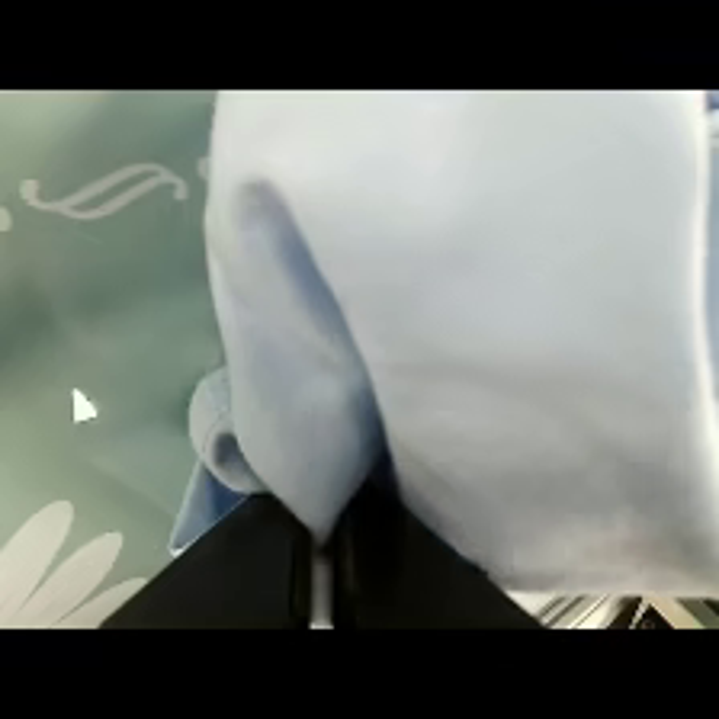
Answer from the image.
Of the surface at <149, 511> and the surface at <69, 251>, which has the smaller depth?

I'd say the surface at <69, 251>.

What distance separates the surface at <171, 203> from the surface at <27, 351>? Round it.

Looks like 4 centimeters.

The surface at <104, 537> is how far from the camera? Round it.

19 centimeters or so.

Quick one: depth of the surface at <171, 203>? Round it.

Roughly 16 centimeters.

